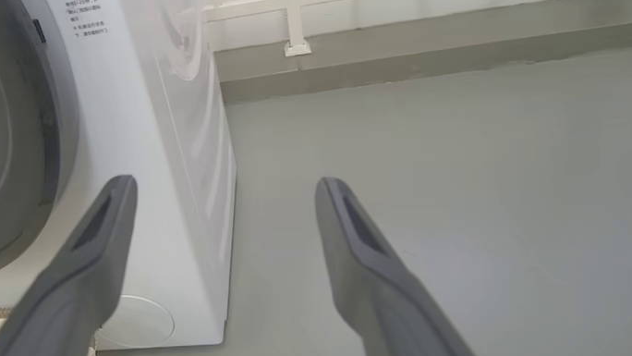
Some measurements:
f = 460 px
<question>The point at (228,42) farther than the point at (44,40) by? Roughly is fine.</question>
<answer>0.84 m</answer>
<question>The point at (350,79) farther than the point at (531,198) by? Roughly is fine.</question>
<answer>0.34 m</answer>
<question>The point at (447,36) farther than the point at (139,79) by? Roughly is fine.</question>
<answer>0.81 m</answer>
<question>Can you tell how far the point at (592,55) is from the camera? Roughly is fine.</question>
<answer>1.16 m</answer>
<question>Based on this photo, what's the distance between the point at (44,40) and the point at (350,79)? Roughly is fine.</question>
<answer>0.89 m</answer>
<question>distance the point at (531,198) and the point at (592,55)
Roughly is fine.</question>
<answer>0.57 m</answer>
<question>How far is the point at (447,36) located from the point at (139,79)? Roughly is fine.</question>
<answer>0.97 m</answer>
